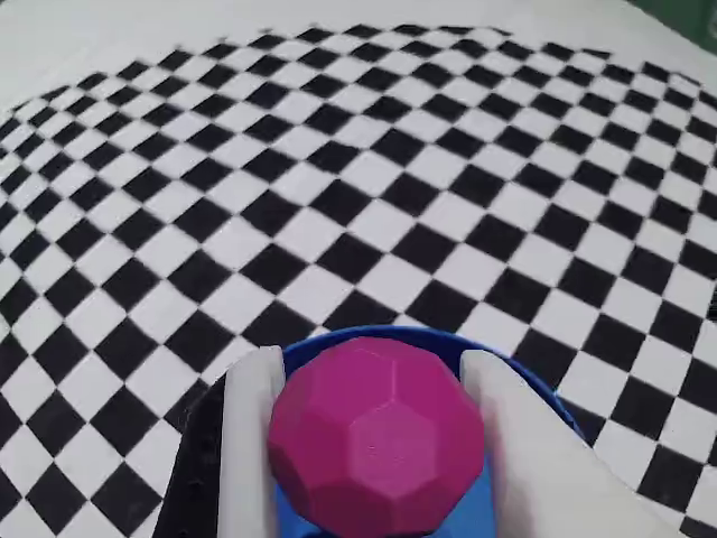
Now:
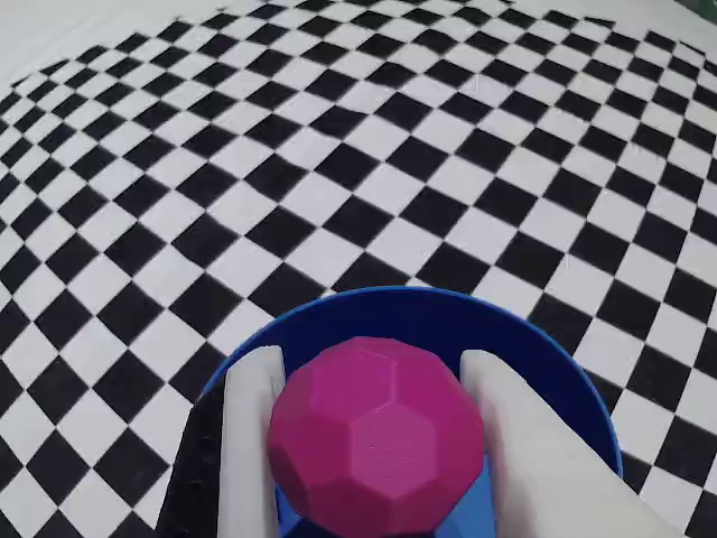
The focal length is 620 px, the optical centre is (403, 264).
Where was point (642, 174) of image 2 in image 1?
[631, 207]
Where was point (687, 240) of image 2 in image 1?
[674, 272]
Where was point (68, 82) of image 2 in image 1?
[69, 109]
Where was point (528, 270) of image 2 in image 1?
[515, 306]
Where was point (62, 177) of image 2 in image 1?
[60, 207]
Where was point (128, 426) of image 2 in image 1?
[124, 460]
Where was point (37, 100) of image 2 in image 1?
[37, 126]
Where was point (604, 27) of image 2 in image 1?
[600, 59]
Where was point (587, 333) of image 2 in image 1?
[571, 367]
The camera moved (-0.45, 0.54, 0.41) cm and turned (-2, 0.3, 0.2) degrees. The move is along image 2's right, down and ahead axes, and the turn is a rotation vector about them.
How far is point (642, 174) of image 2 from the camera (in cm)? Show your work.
Match in image 1: (631, 207)
Lens distortion: too large to triangulate
Depth by eye ≈ 24.3 cm
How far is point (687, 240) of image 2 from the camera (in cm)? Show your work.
Match in image 1: (674, 272)
Lens distortion: too large to triangulate
Depth by eye ≈ 22.0 cm
